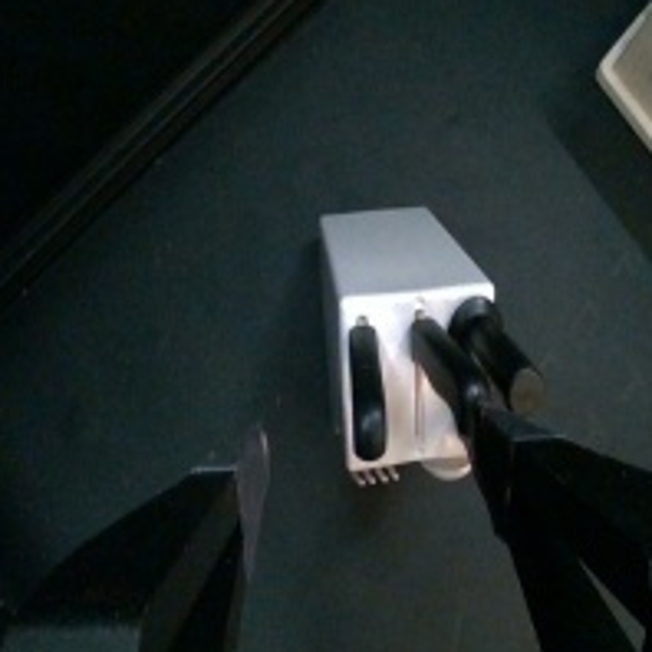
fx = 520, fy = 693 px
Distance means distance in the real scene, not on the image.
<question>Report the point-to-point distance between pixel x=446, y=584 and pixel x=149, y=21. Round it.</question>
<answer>Looks like 0.34 m.</answer>
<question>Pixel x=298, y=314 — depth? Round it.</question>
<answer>That's 0.36 m.</answer>
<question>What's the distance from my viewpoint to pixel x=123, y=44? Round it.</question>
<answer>Roughly 0.34 m from the viewpoint.</answer>
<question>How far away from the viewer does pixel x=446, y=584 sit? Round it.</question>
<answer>Close to 0.33 m.</answer>
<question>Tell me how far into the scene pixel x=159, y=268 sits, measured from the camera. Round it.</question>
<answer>Estimated at 0.37 m.</answer>
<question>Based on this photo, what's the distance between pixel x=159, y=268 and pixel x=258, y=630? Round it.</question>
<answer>Somewhere around 0.20 m.</answer>
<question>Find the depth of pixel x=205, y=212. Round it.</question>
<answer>Approximately 0.37 m.</answer>
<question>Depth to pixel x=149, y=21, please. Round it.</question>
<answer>About 0.35 m from the camera.</answer>
